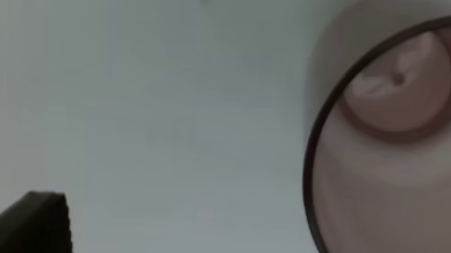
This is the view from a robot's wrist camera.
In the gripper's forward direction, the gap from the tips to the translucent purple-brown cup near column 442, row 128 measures 108mm.
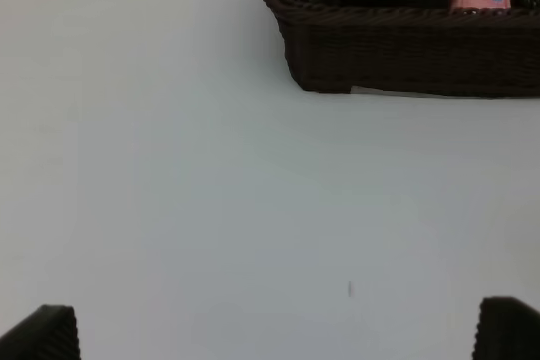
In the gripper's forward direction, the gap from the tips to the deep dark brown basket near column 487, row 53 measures 381mm.
